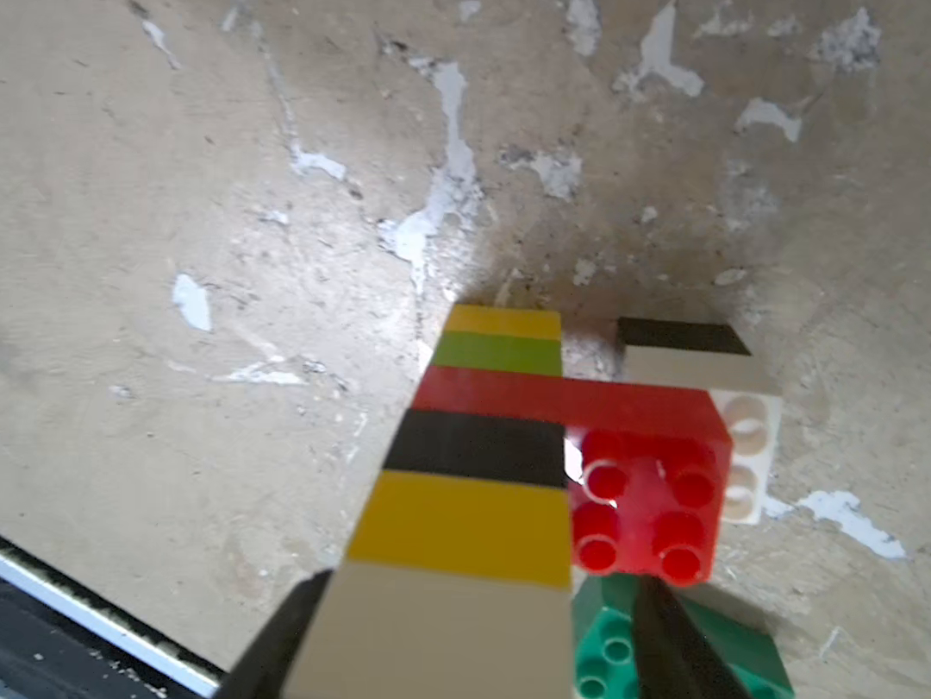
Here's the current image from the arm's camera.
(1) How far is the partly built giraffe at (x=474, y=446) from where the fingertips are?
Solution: 25 mm
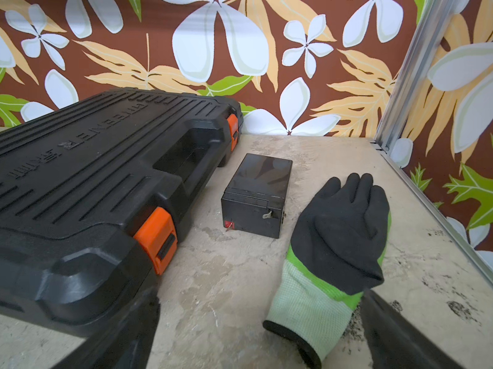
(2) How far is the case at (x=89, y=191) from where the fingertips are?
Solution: 178 mm
